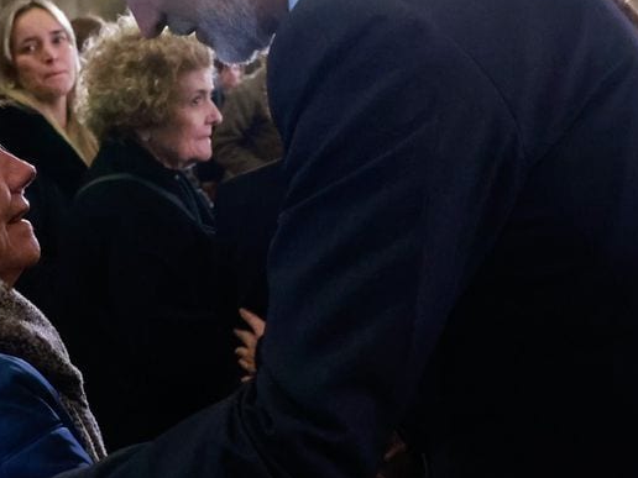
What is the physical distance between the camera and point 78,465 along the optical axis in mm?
1627

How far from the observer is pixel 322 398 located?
1370mm

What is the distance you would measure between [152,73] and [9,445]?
2.08m

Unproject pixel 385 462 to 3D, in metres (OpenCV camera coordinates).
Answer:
(0.15, 0.51, 2.82)

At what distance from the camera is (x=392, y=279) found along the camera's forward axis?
1362mm

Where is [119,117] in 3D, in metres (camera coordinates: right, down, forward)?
(-0.57, -0.35, 3.46)

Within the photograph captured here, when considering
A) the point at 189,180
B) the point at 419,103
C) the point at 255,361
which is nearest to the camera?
the point at 419,103

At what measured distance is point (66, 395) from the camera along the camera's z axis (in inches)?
71.9

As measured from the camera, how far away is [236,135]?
5.38 meters

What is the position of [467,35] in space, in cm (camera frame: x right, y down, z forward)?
(17, -23, 139)

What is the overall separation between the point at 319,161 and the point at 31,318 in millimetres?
636

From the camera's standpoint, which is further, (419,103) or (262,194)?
(262,194)

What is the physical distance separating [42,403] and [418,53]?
708mm

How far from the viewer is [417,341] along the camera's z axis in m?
1.39

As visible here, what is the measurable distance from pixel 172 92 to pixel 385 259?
2252 mm

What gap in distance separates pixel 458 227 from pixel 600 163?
0.22 m

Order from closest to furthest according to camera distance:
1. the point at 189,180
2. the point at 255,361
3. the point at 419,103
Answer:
the point at 419,103
the point at 255,361
the point at 189,180

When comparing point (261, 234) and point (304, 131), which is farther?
point (261, 234)

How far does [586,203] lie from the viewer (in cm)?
147

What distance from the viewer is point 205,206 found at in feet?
12.3

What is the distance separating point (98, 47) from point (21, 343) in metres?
2.09

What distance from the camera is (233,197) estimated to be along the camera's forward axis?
3.24 m

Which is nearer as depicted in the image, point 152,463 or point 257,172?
point 152,463
